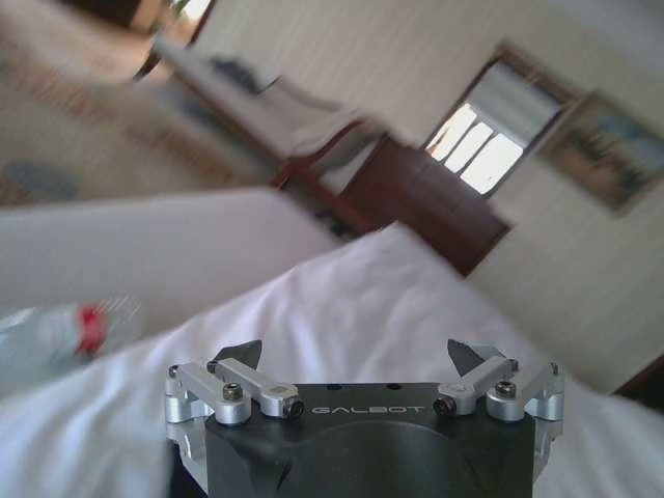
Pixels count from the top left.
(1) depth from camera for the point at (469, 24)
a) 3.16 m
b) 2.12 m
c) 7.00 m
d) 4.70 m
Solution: a
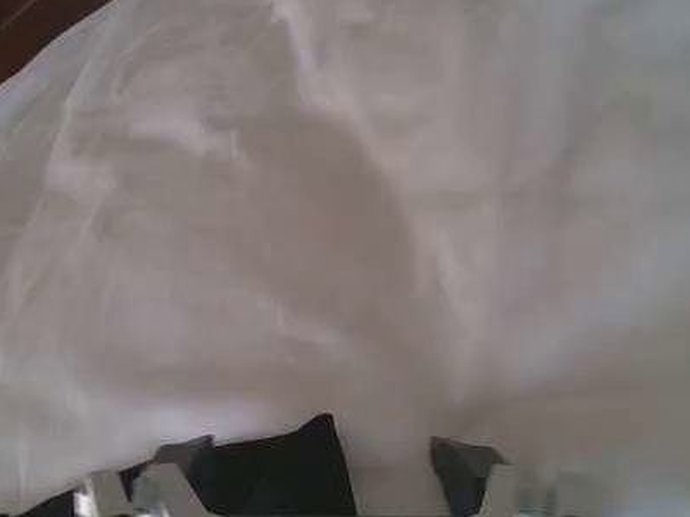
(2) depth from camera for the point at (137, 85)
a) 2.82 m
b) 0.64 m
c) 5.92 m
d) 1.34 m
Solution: b
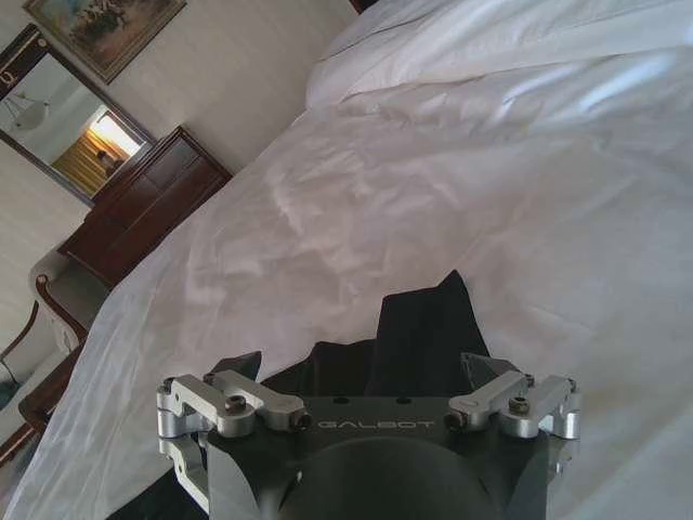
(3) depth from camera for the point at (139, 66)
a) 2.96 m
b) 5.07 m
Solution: a
